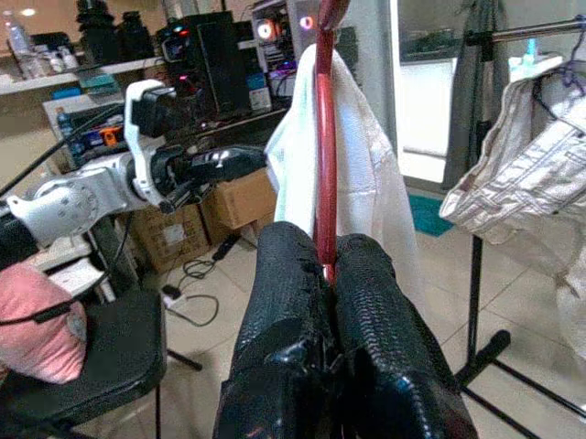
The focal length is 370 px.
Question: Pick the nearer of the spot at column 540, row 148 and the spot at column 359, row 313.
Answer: The nearer one is the spot at column 359, row 313.

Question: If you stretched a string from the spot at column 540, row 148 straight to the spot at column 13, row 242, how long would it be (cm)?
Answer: They're about 70.0 cm apart.

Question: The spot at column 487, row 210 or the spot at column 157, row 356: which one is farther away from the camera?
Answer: The spot at column 157, row 356 is further.

